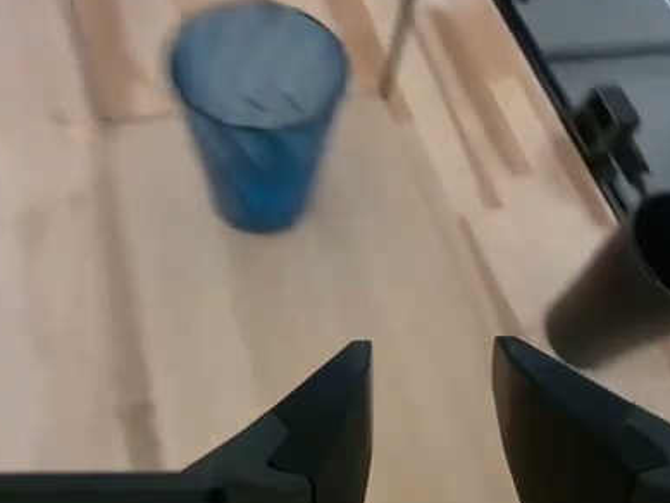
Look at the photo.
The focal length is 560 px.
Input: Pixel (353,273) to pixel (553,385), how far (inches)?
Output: About 13.2 in
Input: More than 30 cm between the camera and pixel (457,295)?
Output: Yep
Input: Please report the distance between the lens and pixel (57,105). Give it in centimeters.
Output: About 46.3 cm
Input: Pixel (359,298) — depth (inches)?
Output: About 15.9 in
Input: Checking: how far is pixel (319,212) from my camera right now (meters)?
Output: About 0.437 m
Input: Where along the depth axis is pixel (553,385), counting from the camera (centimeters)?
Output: About 7.9 cm
